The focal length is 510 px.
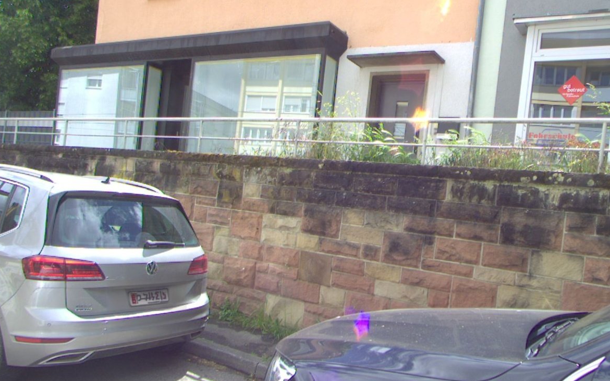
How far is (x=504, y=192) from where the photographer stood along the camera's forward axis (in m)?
4.14

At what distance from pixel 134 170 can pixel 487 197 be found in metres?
4.93

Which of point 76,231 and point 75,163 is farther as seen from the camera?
point 75,163

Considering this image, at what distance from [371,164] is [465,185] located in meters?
0.99

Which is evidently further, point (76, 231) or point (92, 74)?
point (92, 74)

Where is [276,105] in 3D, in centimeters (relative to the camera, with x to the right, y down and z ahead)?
(-53, -163, 1063)

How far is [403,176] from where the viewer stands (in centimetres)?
476

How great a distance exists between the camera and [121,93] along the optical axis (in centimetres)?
1322

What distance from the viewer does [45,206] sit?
159 inches

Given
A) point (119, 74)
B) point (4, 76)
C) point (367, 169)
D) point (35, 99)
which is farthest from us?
point (35, 99)

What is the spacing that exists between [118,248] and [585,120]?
3738 millimetres

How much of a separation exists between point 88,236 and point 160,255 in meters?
0.57

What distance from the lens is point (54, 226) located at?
12.9 ft

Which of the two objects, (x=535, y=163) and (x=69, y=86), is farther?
(x=69, y=86)

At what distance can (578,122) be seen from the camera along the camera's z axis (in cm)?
398

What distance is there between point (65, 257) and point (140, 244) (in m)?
0.60

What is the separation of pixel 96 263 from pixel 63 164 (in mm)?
5020

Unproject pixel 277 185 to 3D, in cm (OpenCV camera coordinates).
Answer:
(-29, -4, 573)

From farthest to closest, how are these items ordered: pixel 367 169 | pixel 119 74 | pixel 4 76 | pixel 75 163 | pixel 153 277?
1. pixel 4 76
2. pixel 119 74
3. pixel 75 163
4. pixel 367 169
5. pixel 153 277

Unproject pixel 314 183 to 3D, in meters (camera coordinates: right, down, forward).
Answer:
(0.11, -0.07, 5.40)

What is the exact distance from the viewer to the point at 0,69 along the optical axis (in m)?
15.6

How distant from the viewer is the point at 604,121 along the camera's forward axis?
3.85 metres

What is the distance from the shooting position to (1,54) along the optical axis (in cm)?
1558
